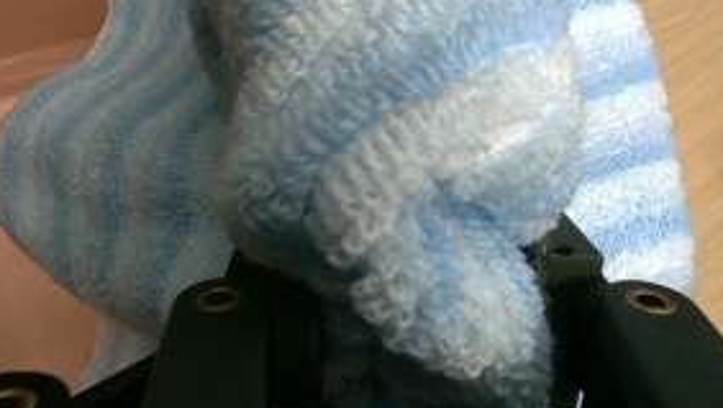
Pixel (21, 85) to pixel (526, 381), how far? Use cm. 27.0
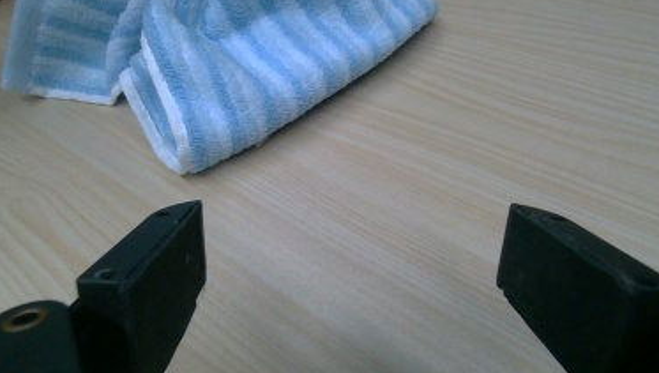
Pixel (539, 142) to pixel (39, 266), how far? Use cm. 23.4
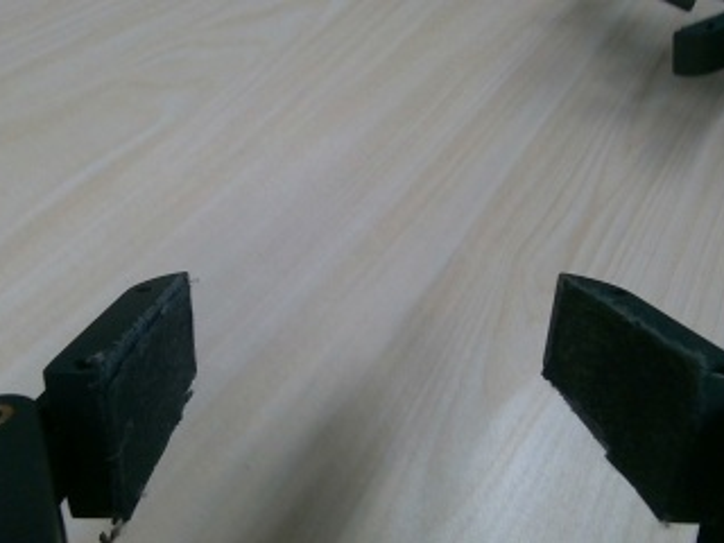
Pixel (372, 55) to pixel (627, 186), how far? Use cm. 13.6
